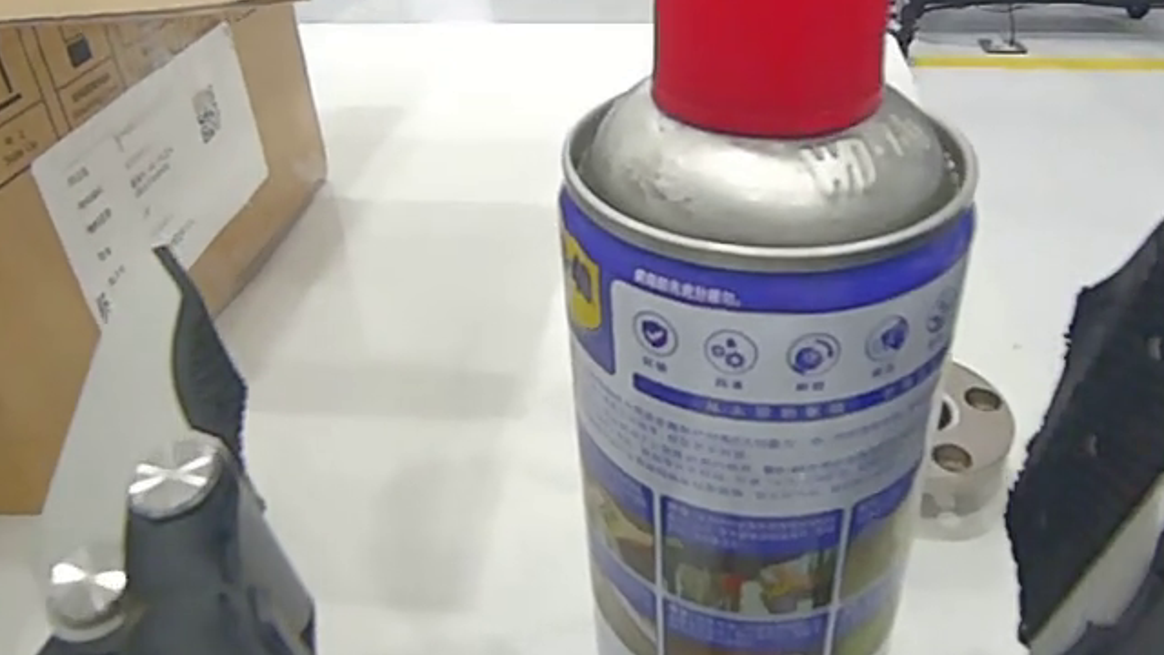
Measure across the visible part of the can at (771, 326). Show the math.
True size ≈ 5.8 cm
Edge pixels: (569, 344), (959, 311)
Apparent size = sqrt((959 - 569)^2 + (344 - 311)^2) = 391 px
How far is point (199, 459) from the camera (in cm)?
8.5
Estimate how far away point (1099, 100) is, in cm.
220.2
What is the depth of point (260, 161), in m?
0.395
